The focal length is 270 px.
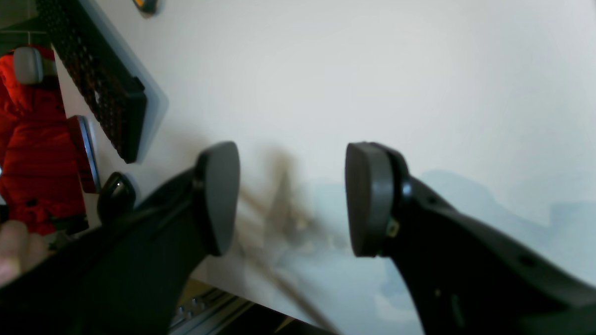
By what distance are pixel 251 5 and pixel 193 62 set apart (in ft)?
0.342

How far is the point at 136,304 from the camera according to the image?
62 mm

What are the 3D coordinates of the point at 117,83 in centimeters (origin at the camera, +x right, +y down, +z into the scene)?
(-23.5, -10.9, 35.1)

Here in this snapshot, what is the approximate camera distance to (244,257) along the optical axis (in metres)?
0.319

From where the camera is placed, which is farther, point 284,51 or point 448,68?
point 284,51

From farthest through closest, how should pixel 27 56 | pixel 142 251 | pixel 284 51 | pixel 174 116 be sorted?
pixel 27 56
pixel 174 116
pixel 284 51
pixel 142 251

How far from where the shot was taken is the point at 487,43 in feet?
0.504

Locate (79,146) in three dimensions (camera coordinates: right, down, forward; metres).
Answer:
(-0.426, -0.040, 0.524)

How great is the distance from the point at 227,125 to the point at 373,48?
0.172 meters

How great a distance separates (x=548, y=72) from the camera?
139 millimetres

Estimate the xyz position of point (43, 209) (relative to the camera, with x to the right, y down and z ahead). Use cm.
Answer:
(-79.2, 13.1, 82.9)

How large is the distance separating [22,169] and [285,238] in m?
1.038

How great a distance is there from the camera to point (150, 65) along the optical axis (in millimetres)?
367

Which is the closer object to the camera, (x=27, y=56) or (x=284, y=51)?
(x=284, y=51)

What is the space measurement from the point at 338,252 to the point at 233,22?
244 millimetres

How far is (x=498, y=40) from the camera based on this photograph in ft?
0.493

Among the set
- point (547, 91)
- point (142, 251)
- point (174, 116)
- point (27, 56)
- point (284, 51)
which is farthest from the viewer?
point (27, 56)

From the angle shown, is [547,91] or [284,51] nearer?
[547,91]

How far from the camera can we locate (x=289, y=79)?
24.3 cm

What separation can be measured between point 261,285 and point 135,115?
27.7 centimetres

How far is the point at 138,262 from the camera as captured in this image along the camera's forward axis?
2.52 inches

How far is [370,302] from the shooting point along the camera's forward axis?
229mm

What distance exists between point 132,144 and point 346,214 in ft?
1.128
